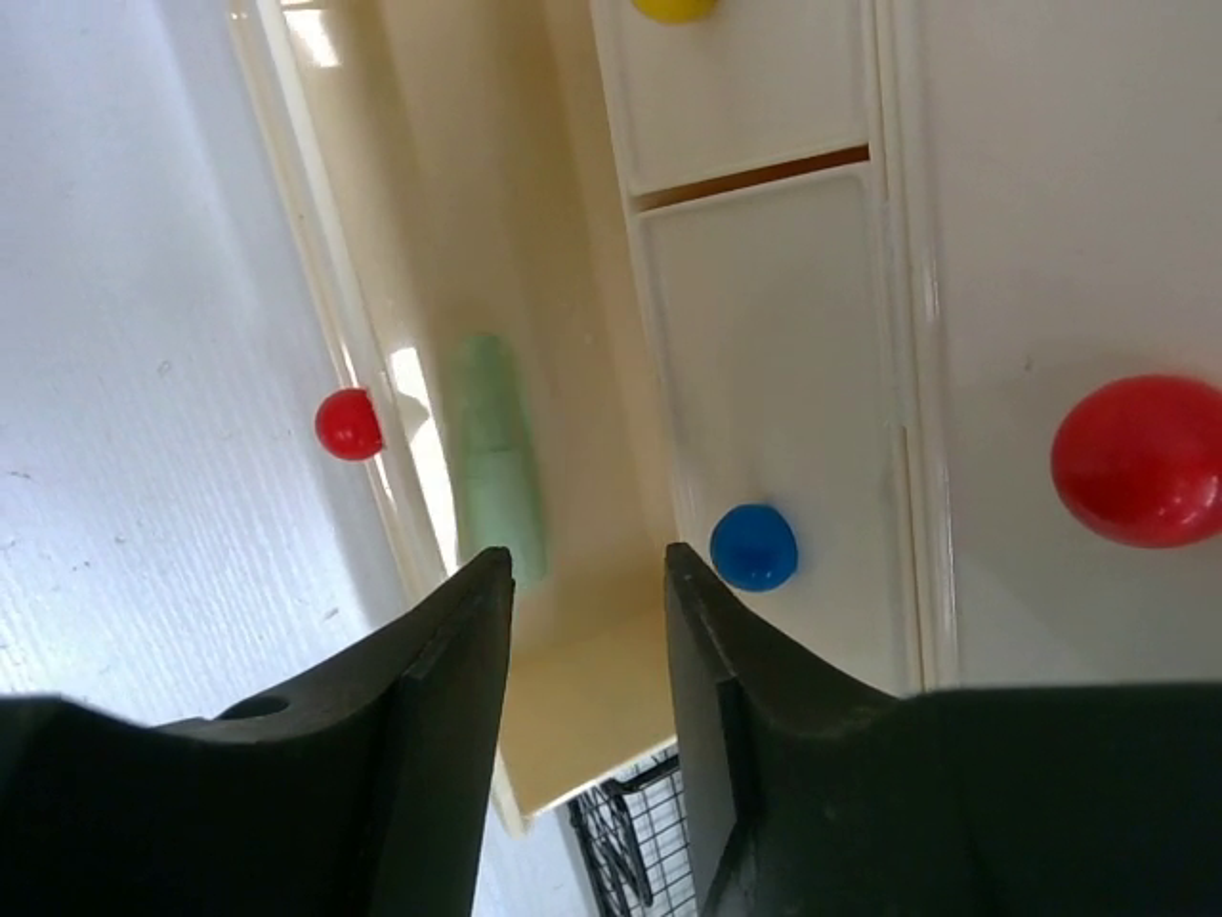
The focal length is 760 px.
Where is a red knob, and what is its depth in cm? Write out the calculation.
Position in the image: (1138, 447)
Endpoints: (1137, 377), (1137, 545)
Span in pixels = 545 - 377 = 168 px
Actual span ≈ 1.8 cm
Depth = focal length × actual span / span in pixels = 760 × 1.8 / 168 = 8.1 cm
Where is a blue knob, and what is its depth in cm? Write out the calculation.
Position in the image: (753, 545)
Endpoints: (711, 548), (797, 548)
Span in pixels = 797 - 711 = 86 px
Actual span ≈ 1.8 cm
Depth = focal length × actual span / span in pixels = 760 × 1.8 / 86 = 15.9 cm
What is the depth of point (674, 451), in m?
0.193
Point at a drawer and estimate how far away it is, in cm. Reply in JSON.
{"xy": [757, 85], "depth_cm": 12.7}
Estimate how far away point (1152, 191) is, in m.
0.078
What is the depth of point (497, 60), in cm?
23.1
